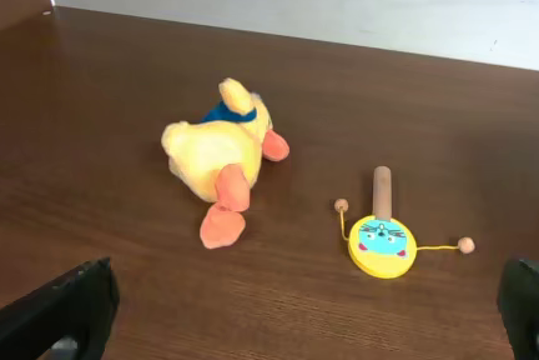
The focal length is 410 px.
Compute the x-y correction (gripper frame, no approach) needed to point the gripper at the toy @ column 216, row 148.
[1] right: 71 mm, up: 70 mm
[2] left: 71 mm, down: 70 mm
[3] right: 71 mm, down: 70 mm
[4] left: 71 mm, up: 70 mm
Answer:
2
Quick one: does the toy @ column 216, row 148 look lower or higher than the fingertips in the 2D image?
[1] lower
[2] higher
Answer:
2
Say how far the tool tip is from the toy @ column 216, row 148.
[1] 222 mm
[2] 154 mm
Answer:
1
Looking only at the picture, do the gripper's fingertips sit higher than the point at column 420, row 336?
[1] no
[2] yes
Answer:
2
